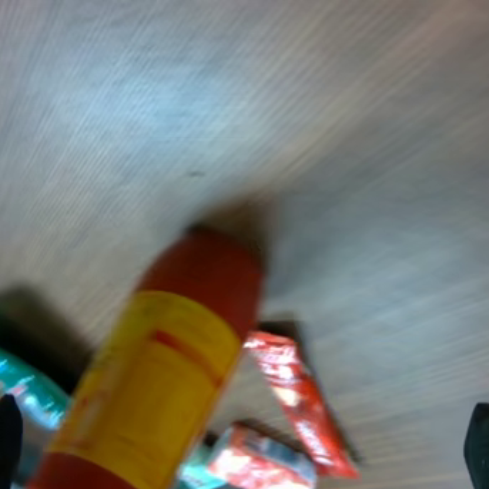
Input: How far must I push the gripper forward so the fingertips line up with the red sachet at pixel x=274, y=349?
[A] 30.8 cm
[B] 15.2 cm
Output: [B]
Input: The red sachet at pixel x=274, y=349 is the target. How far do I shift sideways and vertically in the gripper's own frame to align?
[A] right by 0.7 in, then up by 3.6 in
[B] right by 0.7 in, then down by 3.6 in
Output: [B]
